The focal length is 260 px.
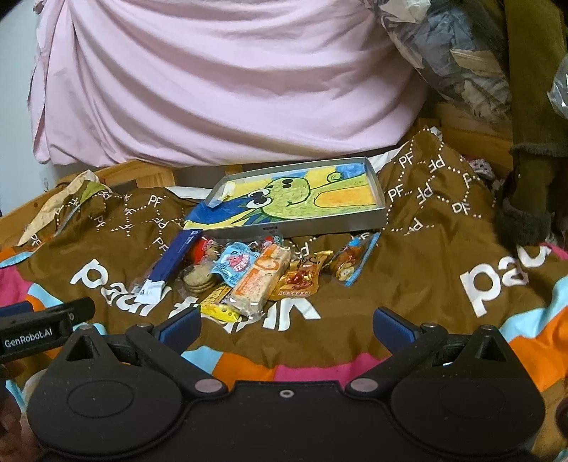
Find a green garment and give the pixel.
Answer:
[533, 124]

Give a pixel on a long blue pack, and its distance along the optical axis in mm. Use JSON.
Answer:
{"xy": [174, 261], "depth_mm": 373}

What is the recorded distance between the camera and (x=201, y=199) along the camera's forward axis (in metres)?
0.62

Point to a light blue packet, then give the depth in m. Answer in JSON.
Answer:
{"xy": [236, 265], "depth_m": 0.365}

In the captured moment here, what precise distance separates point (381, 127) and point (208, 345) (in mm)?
608

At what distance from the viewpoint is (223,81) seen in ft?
1.80

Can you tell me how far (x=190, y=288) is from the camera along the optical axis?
0.35 meters

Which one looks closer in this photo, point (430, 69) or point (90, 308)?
point (90, 308)

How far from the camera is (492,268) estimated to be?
25.0cm

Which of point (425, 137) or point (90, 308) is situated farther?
point (425, 137)

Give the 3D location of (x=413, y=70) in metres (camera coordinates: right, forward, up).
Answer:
(0.331, 0.529, 0.461)

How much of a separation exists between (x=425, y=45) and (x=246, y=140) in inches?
17.64

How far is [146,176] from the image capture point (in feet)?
2.07

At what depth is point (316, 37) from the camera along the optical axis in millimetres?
525

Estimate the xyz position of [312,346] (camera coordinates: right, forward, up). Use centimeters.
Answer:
(2.3, 22.7, -9.1)

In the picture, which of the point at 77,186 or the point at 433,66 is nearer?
the point at 433,66

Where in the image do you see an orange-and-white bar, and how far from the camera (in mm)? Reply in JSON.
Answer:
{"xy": [261, 281], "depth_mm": 309}

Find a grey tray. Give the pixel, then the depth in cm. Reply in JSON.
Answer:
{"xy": [376, 213], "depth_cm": 37.9}

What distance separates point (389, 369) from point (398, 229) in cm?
38.5

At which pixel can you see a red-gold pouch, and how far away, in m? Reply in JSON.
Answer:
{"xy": [300, 281], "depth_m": 0.336}

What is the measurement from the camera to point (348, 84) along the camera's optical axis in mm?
572

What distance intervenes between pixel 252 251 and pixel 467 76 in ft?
1.61

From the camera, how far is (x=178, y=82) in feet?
1.75
